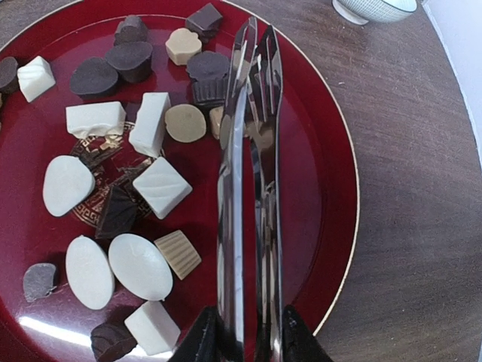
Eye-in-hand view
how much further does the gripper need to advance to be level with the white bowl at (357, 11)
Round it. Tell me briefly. 19 centimetres along the approach axis.
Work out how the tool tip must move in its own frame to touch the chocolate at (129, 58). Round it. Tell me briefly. You'd move 8 centimetres left, 10 centimetres up and 10 centimetres forward.
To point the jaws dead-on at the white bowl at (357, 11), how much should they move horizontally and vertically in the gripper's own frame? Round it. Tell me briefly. It's 11 centimetres right and 16 centimetres up.
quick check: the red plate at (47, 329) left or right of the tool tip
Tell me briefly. Easy: left.
